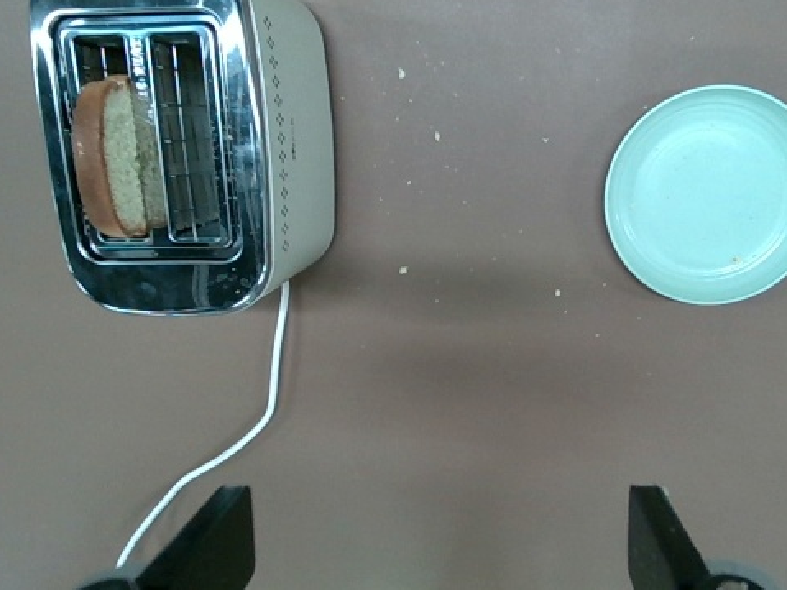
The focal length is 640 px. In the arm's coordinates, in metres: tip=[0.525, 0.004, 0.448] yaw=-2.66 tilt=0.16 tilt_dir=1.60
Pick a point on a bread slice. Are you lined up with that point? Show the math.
Bread slice: pixel (114, 137)
Going straight down, the gripper lands at: (506, 212)
Gap right in the picture ≈ -0.237 m
Gap up in the picture ≈ 0.084 m
Picture right, in the arm's axes = (cos(yaw), sin(yaw)) = (cos(-2.66), sin(-2.66)) = (-0.886, -0.463)
Picture up, in the arm's axes = (-sin(yaw), cos(yaw)) = (0.463, -0.886)
Move = gap right * picture right + gap up * picture up = -0.237 * (-0.886, -0.463) + 0.084 * (0.463, -0.886) = (0.249, 0.035) m
Target = tip + move = (0.525, 0.004) + (0.249, 0.035) = (0.774, 0.039) m
Distance to move = sqrt(0.249^2 + 0.035^2) = 0.251 m
Lined up (within 0.02 m)? 0.251 >= 0.02, so no
